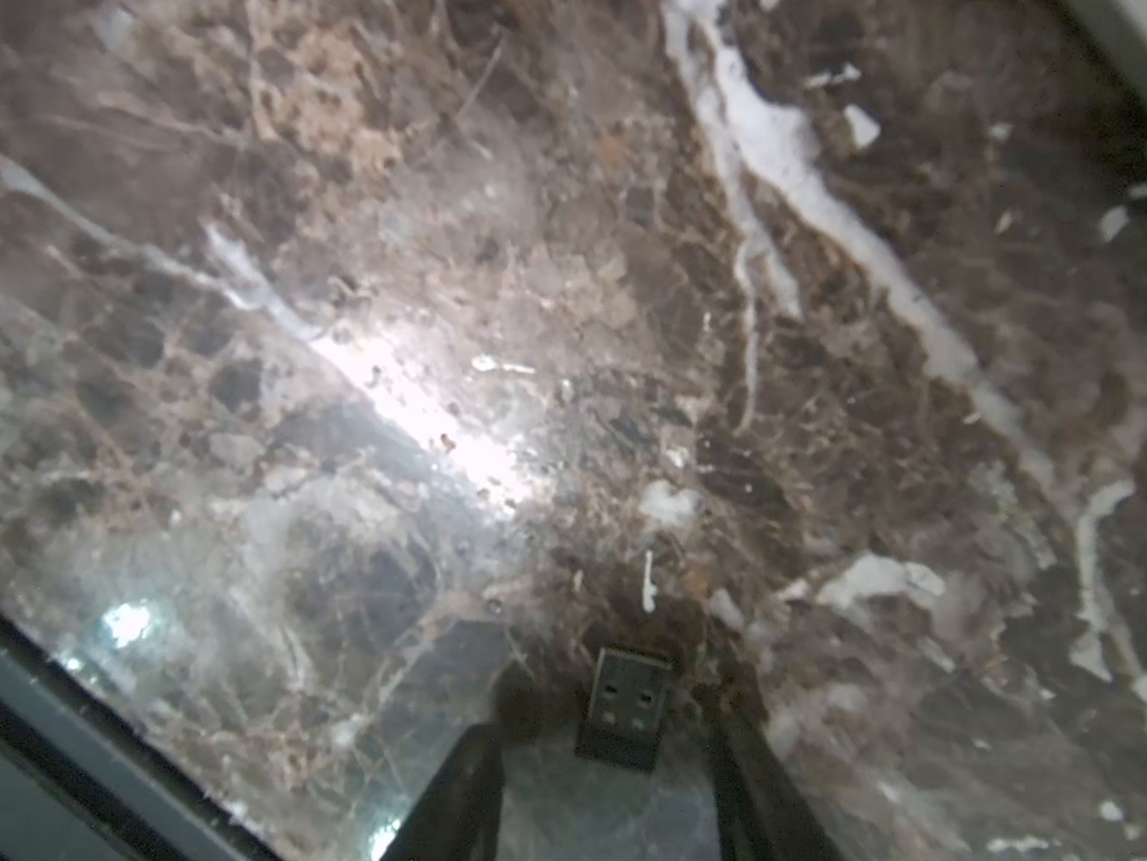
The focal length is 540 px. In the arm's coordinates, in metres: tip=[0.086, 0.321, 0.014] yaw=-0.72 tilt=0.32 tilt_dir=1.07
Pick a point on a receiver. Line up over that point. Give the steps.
Receiver: pixel (624, 707)
Going straight down, the gripper lands at: (611, 749)
Gap right in the picture ≈ 0.002 m
Gap up in the picture ≈ 0.007 m
Picture right, in the arm's axes = (cos(yaw), sin(yaw)) = (cos(-0.72), sin(-0.72)) = (0.752, -0.659)
Picture up, in the arm's axes = (-sin(yaw), cos(yaw)) = (0.659, 0.752)
Move = gap right · picture right + gap up · picture up = 0.002 · (0.752, -0.659) + 0.007 · (0.659, 0.752) = (0.006, 0.004) m
New position = tip + move = (0.086, 0.321) + (0.006, 0.004) = (0.092, 0.325) m
Length of the move = √(0.006² + 0.004²) = 0.007 m
Lined up before the move (within 0.02 m)? 0.007 < 0.02, so yes
